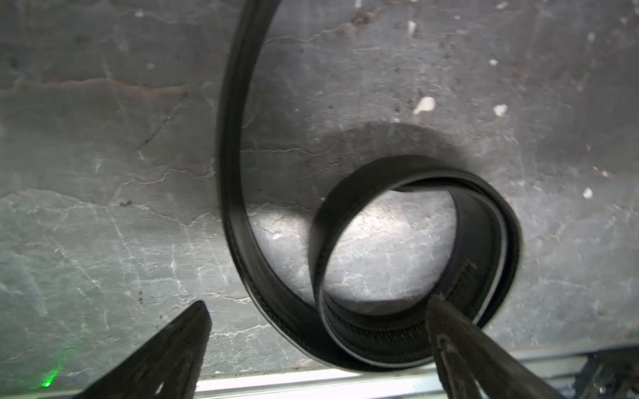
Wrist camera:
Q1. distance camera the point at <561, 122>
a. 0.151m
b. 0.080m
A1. a.

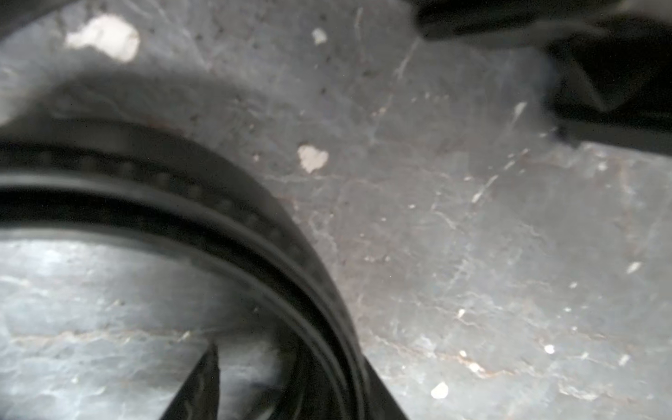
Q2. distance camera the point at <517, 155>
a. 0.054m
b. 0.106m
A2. b.

